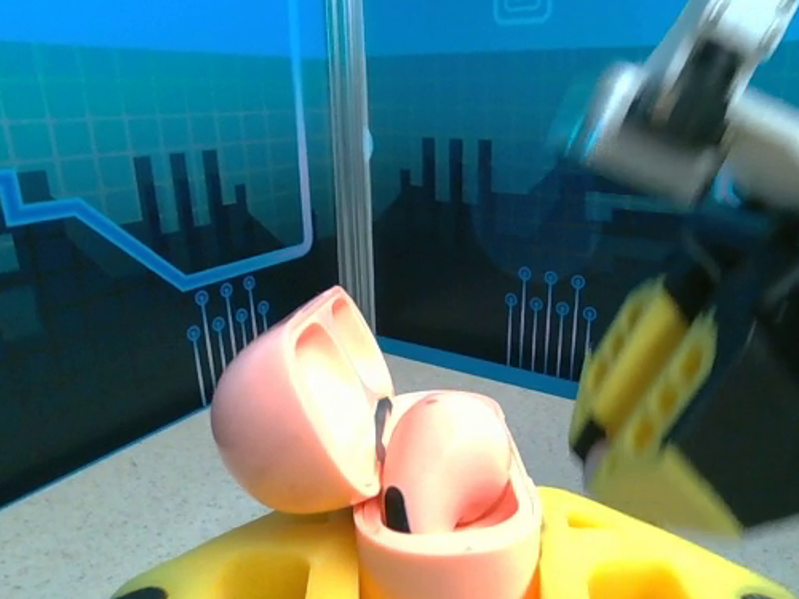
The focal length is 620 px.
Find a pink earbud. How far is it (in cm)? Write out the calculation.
Pixel: (448, 456)
Edge pixels: (384, 462), (510, 462)
Size in the image = 510 - 384 = 126 px
True size ≈ 1.4 cm
Distance from the camera = focal length × true size / size in the image = 620 × 1.4 / 126 = 6.9 cm
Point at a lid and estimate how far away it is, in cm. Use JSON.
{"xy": [294, 401], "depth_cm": 6.1}
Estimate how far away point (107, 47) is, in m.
0.604
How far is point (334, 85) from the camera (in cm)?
85.9
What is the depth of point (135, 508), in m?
0.558
